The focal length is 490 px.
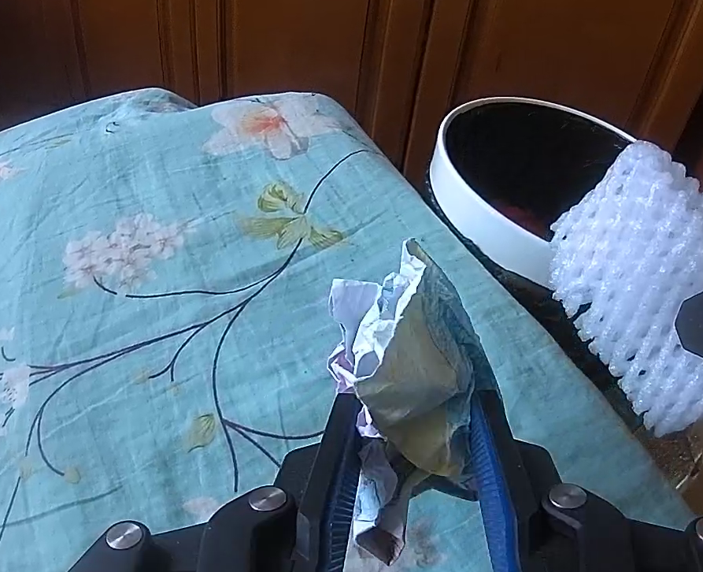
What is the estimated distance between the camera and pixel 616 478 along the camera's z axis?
17.2 centimetres

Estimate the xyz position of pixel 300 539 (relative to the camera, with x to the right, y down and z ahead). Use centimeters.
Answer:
(-1.0, 4.2, 7.4)

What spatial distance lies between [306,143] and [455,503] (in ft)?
0.818

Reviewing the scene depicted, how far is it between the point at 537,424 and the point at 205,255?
0.185m

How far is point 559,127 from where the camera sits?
363mm

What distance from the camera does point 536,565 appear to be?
63 mm

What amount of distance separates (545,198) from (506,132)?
73 mm

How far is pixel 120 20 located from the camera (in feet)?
2.759

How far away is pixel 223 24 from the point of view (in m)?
0.789

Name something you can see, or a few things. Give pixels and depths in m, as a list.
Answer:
- bench (39,248): 0.252 m

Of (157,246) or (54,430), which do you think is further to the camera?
(157,246)

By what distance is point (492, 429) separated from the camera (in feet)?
0.318

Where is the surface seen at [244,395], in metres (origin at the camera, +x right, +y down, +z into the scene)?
(-0.046, 0.046, 0.200)

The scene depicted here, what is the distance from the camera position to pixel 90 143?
1.068ft

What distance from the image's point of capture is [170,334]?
219 millimetres

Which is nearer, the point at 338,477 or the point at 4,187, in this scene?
the point at 338,477

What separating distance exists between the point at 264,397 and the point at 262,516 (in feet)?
0.418
